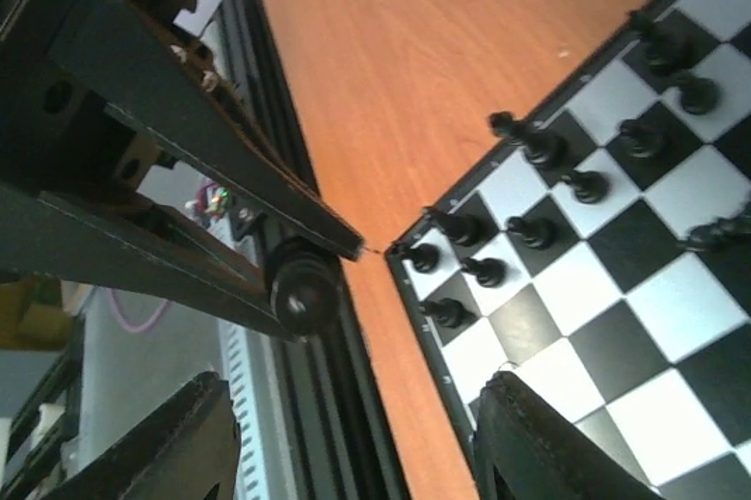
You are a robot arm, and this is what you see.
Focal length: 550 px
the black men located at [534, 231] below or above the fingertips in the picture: above
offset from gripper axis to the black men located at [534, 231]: right: 84 mm, down: 52 mm
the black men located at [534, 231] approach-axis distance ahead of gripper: 162 mm
